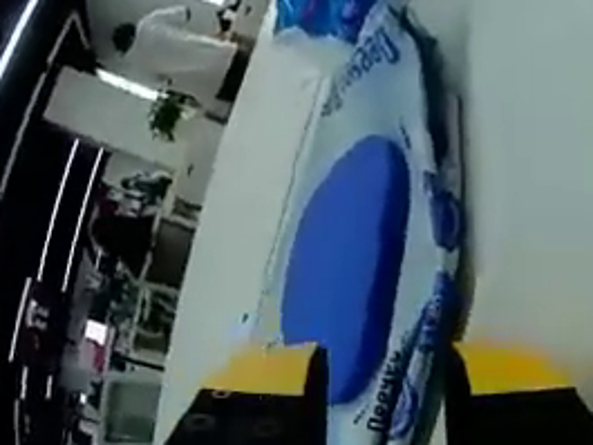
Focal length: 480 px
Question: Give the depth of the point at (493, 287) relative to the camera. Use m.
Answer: Along the camera's viewing axis, the point at (493, 287) is 0.130 m out.

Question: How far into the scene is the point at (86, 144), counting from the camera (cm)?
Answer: The range from the camera to the point at (86, 144) is 482.1 cm.

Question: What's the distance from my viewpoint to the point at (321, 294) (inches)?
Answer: The camera is separated from the point at (321, 294) by 8.0 in.

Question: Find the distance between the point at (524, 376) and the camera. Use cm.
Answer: The point at (524, 376) lies at roughly 8.8 cm from the camera.

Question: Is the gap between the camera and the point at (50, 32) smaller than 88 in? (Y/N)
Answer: N

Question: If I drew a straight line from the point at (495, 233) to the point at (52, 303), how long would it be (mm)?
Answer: As the crow flies, the point at (495, 233) to the point at (52, 303) is 3290 mm.

